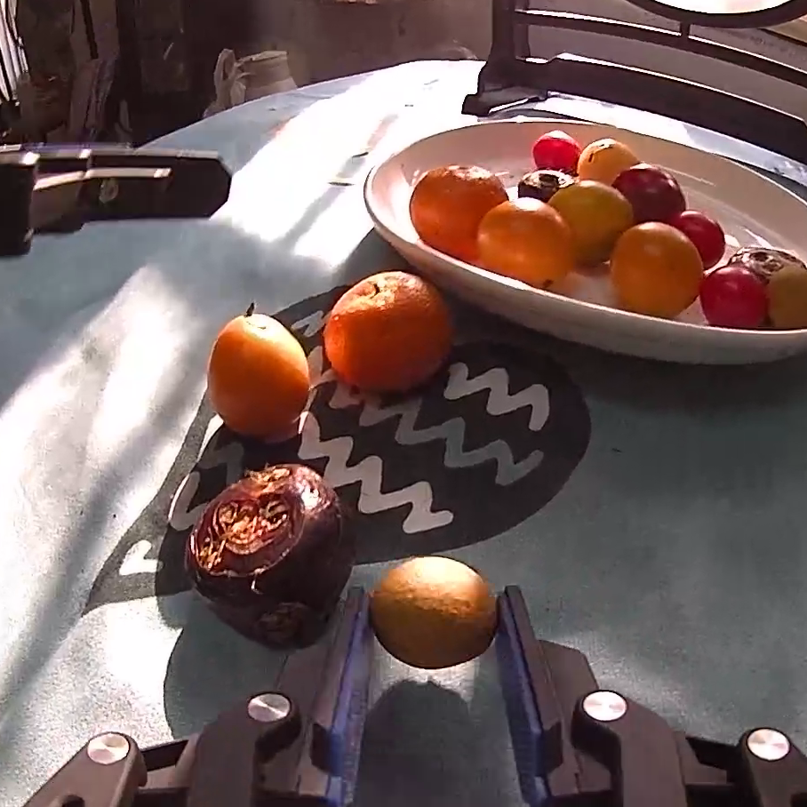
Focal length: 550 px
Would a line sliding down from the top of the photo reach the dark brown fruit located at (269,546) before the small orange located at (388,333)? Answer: No
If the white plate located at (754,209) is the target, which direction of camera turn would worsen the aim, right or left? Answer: Left
